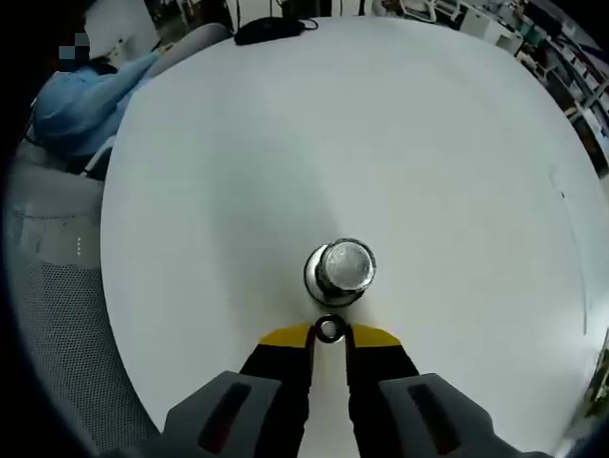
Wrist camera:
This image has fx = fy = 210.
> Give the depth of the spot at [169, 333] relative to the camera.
122 millimetres
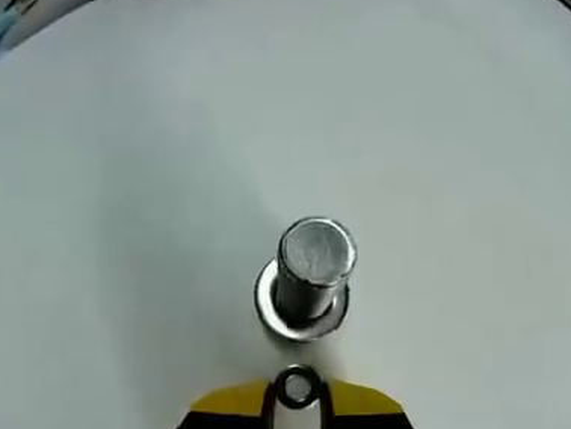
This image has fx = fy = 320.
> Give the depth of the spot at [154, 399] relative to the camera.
109 millimetres
